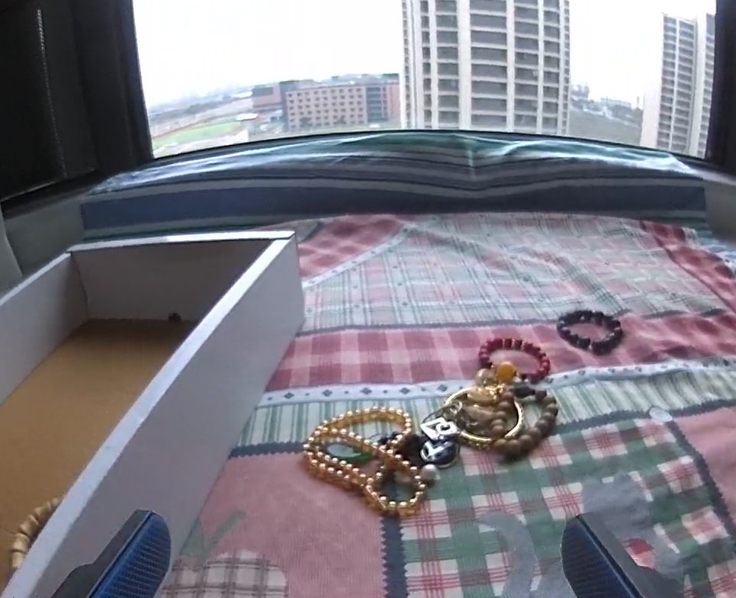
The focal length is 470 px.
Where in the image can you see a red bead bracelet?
(514, 355)

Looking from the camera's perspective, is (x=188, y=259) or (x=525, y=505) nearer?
(x=525, y=505)

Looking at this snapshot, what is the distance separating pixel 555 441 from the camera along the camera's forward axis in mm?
332

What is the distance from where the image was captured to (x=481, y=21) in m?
0.797

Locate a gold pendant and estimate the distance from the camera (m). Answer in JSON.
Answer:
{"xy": [478, 415], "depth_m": 0.353}

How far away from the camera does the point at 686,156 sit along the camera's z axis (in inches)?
34.85

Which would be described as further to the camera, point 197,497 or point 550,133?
point 550,133

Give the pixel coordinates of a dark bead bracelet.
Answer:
[590, 331]

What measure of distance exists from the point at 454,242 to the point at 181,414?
1.613ft

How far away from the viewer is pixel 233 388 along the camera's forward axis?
0.343 m

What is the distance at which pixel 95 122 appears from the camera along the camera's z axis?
807 millimetres

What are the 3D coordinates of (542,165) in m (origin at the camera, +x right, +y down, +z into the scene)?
(0.302, -0.242, 0.767)

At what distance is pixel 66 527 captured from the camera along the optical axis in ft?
0.528

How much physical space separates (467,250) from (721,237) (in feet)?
2.003

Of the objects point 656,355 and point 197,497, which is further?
point 656,355

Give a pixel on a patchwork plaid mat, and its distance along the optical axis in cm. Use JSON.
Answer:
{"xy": [520, 548], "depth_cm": 25.1}

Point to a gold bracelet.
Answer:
(30,529)

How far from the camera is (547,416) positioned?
34.7 centimetres

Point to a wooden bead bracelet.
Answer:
(543, 419)

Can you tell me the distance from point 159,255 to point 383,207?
397mm

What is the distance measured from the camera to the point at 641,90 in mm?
846

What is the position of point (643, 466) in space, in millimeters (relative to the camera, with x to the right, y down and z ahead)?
(211, 118, 297)

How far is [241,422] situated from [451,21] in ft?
2.701
